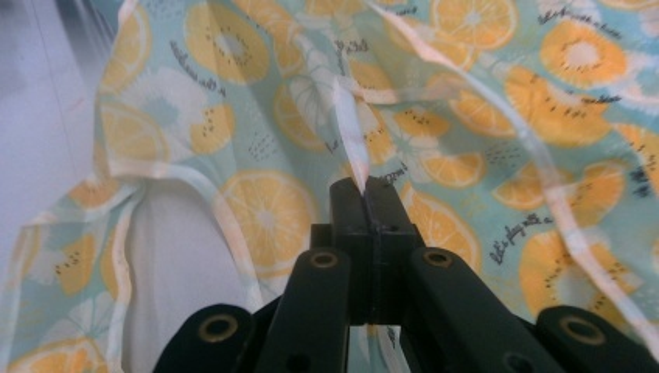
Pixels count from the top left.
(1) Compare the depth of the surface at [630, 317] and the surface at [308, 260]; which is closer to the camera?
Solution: surface at [308, 260]
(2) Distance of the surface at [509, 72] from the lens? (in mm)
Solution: 193
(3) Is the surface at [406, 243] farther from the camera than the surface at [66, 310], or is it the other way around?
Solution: surface at [66, 310]
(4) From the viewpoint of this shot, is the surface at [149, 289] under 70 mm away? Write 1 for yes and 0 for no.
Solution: 0
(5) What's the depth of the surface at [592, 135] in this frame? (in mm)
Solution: 173
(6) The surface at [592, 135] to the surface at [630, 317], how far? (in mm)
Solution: 89
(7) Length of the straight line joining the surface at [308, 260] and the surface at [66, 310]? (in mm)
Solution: 154
